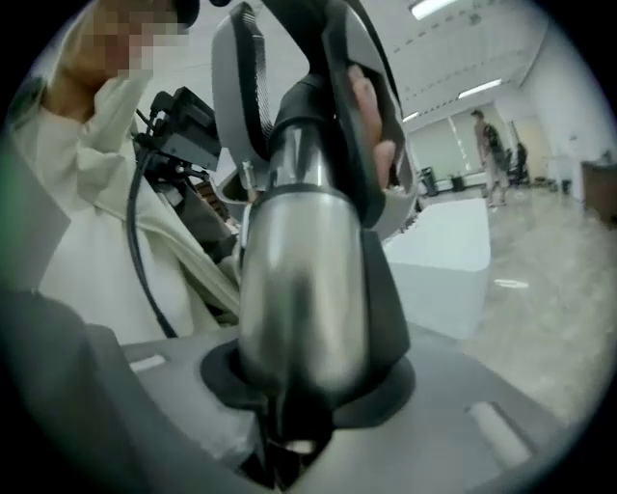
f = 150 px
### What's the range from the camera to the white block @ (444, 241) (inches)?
30.3 inches

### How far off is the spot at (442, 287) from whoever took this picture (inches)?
24.1 inches

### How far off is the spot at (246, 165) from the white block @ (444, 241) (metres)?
1.168 metres

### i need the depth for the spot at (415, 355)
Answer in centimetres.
67.7 centimetres

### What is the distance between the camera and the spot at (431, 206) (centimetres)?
153.3 centimetres

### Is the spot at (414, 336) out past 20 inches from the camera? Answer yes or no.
yes

